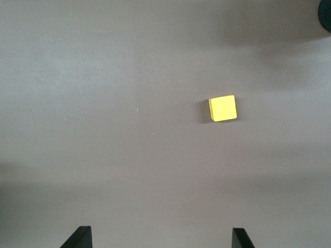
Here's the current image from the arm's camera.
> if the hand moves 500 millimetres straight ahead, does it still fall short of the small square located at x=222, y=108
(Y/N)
N
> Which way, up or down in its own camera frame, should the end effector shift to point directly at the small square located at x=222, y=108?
Up
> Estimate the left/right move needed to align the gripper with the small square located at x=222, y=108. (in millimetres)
103 millimetres right
